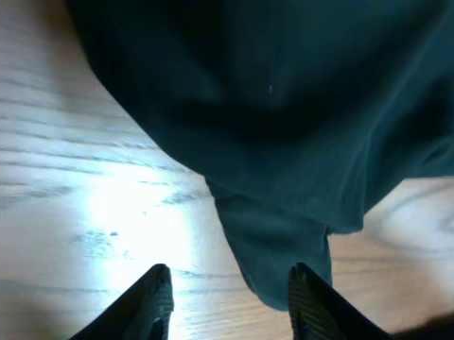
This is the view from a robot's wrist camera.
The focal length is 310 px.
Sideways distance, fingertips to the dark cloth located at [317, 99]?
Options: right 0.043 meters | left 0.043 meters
right 0.043 meters
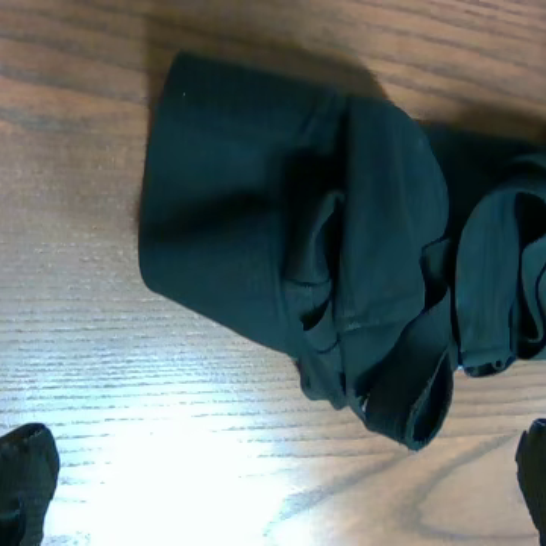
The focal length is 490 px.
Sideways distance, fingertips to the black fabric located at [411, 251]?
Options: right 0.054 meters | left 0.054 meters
right 0.054 meters
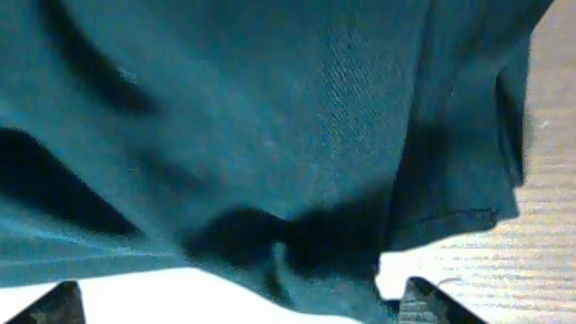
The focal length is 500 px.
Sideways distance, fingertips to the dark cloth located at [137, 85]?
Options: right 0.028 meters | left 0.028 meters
left 0.028 meters
